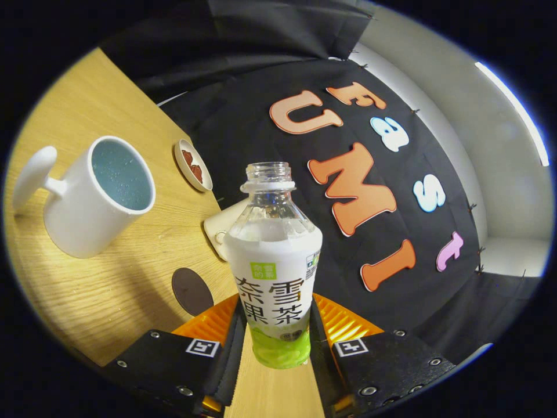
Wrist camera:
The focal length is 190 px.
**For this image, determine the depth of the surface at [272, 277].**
~0.087 m

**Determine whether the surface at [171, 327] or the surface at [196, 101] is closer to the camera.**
the surface at [171, 327]

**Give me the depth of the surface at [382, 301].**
~0.594 m

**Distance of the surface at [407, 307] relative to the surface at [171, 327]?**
~0.890 m

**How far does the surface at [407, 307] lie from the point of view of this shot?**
~0.585 m

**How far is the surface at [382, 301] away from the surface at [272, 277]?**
~0.762 m

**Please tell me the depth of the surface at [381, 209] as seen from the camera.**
~0.624 m

